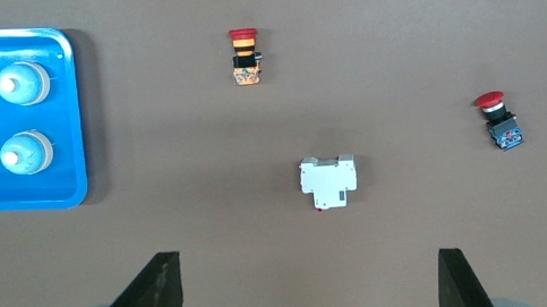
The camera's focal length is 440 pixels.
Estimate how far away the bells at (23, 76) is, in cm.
62.9
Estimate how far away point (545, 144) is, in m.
0.630
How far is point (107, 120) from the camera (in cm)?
65.3
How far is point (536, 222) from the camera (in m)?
0.645
